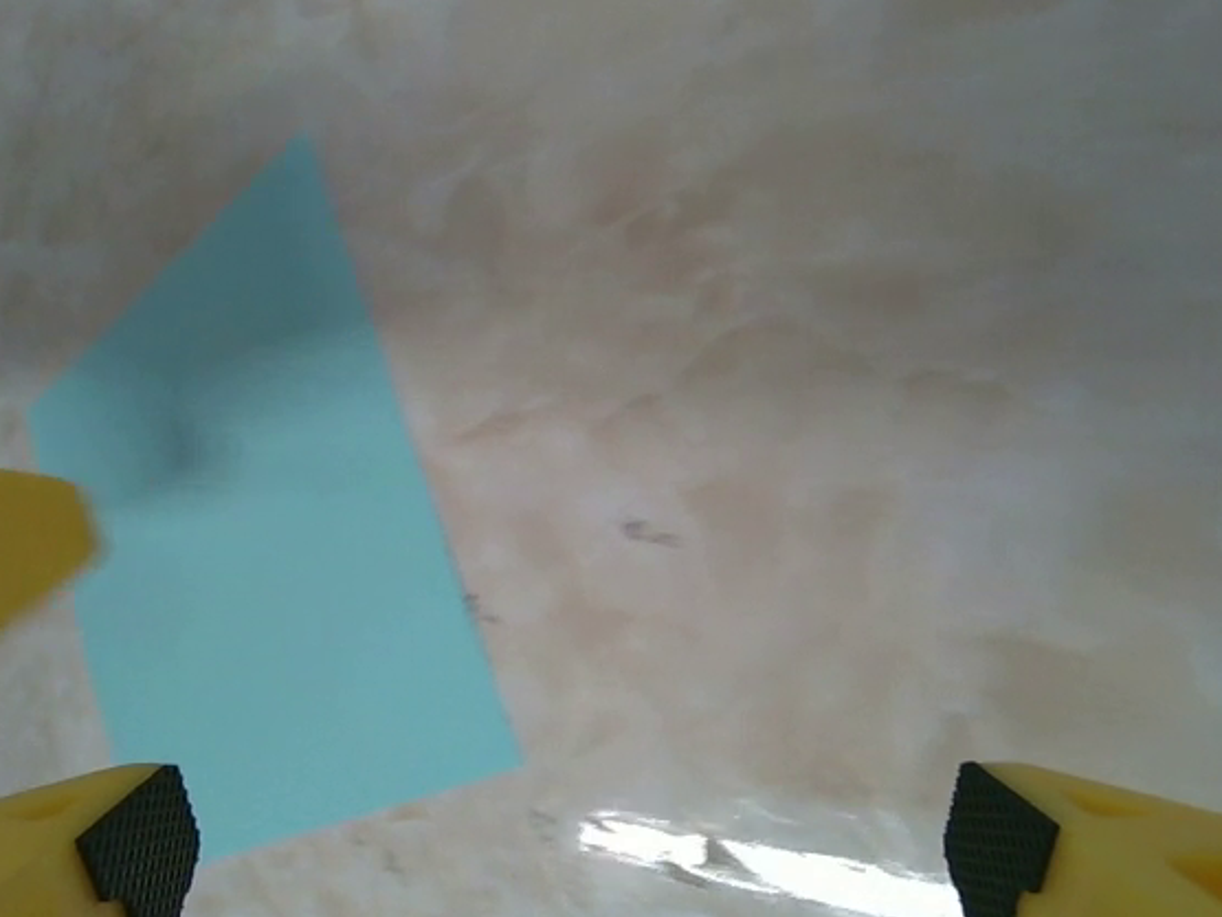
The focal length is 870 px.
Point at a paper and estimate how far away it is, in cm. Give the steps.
Location: (282, 638)
Opposite edges: (156, 283), (340, 820)
Size in the image = √((340 - 156)² + (820 - 283)²) = 568 px
Physical size ≈ 18.7 cm
Depth = focal length × physical size / size in the image = 870 × 18.7 / 568 = 28.6 cm
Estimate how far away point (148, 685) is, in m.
0.307
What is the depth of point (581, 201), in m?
0.200
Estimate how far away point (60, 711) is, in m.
0.342
